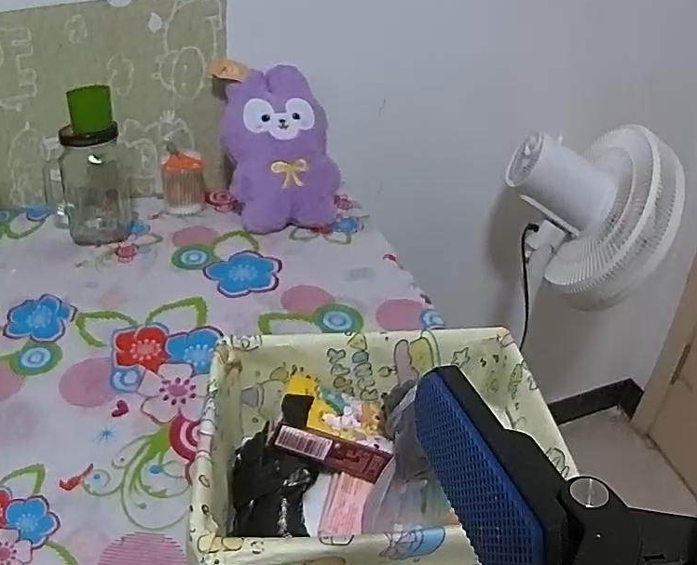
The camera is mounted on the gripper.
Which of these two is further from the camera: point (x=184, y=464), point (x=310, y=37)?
point (x=310, y=37)

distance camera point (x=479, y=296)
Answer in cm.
approx. 107.4 cm

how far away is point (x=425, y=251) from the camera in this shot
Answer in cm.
approx. 98.0 cm

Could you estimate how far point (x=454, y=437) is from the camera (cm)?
approx. 10.8 cm

